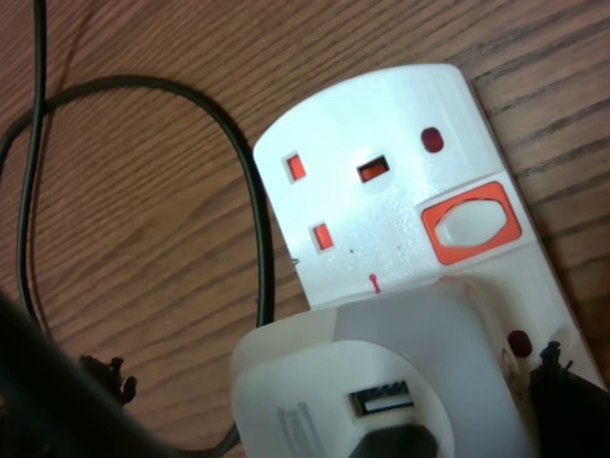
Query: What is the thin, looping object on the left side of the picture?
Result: a black cable
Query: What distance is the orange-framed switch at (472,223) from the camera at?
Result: 103 mm
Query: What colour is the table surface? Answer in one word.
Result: brown
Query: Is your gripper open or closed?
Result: Your gripper looks open, with its dark jaws apart at the two sides of the view.
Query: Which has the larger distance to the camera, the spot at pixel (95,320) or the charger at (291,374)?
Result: the spot at pixel (95,320)
